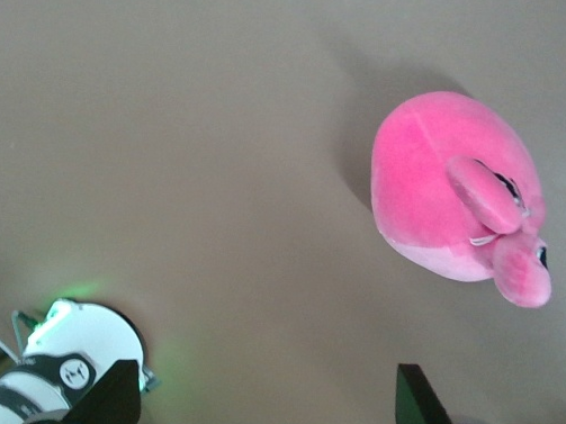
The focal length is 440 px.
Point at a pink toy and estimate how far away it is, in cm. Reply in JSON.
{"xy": [458, 206], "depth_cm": 33.1}
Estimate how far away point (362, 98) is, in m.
0.463
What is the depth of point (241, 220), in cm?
54.4
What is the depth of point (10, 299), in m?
0.685
